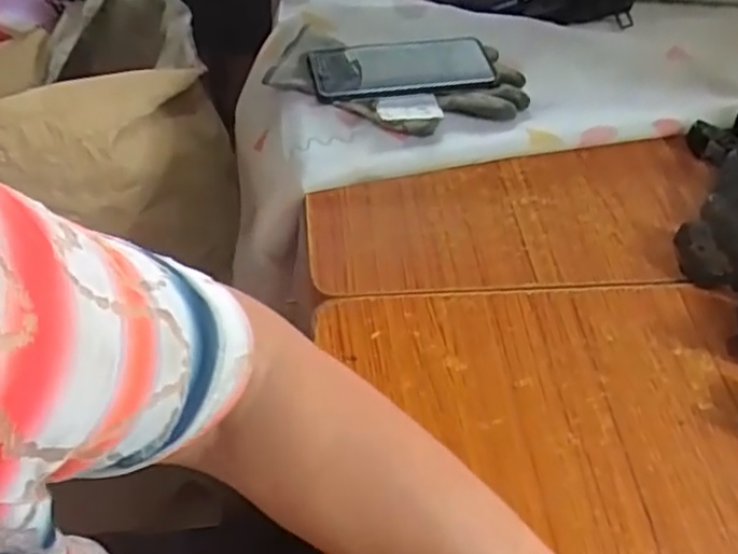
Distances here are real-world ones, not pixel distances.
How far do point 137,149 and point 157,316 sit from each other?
1.378 feet

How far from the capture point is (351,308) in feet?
1.50

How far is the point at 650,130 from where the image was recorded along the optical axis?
577 millimetres

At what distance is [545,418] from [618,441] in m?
0.05

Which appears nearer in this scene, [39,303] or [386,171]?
[39,303]

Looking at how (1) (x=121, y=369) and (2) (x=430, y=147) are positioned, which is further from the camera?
(2) (x=430, y=147)

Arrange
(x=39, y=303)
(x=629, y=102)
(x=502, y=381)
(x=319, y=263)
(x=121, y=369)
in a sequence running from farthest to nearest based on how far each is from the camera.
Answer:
1. (x=629, y=102)
2. (x=319, y=263)
3. (x=502, y=381)
4. (x=121, y=369)
5. (x=39, y=303)

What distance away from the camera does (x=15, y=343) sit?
20.0 centimetres

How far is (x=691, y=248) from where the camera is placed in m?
0.49

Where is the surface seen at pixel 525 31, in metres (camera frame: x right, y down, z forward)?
(0.149, -0.234, 0.654)

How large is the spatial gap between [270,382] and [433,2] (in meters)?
0.48

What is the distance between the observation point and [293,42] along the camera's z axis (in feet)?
2.05

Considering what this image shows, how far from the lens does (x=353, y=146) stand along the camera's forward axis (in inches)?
21.80

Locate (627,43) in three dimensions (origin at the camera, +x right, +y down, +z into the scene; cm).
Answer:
(24.5, -22.1, 64.7)

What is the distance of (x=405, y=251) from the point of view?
49.2cm

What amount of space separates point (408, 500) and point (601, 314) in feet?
0.78

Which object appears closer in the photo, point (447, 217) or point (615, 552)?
point (615, 552)

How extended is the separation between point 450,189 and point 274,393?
288 millimetres

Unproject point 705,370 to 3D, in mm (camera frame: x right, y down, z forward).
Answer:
(222, 61, 449)

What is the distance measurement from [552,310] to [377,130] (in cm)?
20.8

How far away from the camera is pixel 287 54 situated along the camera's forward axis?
62.2 centimetres

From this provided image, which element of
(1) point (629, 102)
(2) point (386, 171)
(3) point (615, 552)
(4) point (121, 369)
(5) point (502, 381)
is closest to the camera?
(4) point (121, 369)

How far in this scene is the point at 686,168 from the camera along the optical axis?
0.58m
